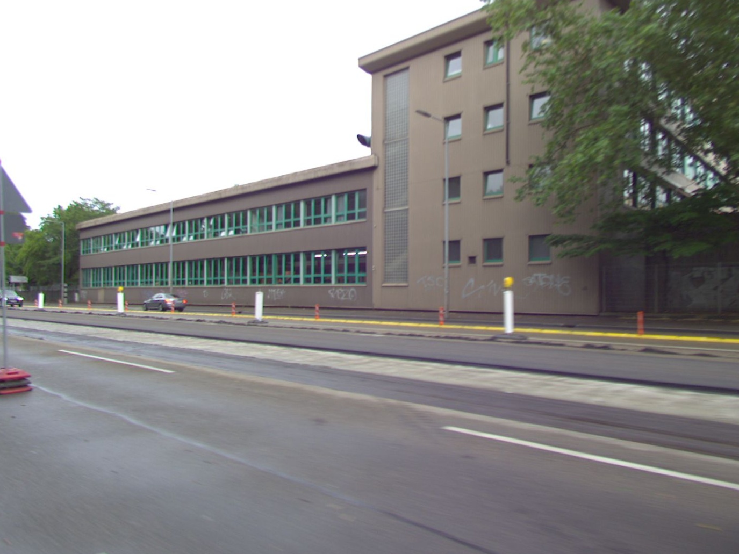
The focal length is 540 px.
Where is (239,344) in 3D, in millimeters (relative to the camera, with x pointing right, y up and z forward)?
(-3673, -1860, 15396)

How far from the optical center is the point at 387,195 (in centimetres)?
3551

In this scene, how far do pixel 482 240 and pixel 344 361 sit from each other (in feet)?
66.5

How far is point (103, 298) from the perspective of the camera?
2668 inches

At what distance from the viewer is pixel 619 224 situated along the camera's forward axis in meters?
22.6

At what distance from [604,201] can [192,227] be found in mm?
40791

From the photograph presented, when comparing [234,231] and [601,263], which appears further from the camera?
[234,231]

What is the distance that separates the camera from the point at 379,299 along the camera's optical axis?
35.5 metres

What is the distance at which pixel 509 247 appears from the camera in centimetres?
2889

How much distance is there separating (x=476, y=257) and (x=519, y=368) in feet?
70.0

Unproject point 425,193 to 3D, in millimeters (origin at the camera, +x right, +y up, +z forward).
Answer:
(3513, 4979, 32955)

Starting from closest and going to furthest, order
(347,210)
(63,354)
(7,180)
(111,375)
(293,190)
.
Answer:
(7,180) → (111,375) → (63,354) → (347,210) → (293,190)

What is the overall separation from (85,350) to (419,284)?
2141cm

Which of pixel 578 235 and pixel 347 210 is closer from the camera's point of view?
pixel 578 235

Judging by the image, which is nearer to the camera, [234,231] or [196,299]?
[234,231]

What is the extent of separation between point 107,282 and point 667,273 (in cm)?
6376

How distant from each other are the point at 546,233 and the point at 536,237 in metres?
0.67

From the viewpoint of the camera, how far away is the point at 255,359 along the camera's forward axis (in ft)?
40.0

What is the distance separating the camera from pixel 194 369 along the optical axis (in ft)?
33.7

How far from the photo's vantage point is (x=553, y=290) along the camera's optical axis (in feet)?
88.6

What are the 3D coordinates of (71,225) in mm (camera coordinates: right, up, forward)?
(-41013, 6860, 75710)

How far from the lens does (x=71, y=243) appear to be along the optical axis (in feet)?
245

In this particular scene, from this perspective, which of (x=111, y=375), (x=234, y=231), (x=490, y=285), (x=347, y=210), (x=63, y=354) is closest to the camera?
(x=111, y=375)
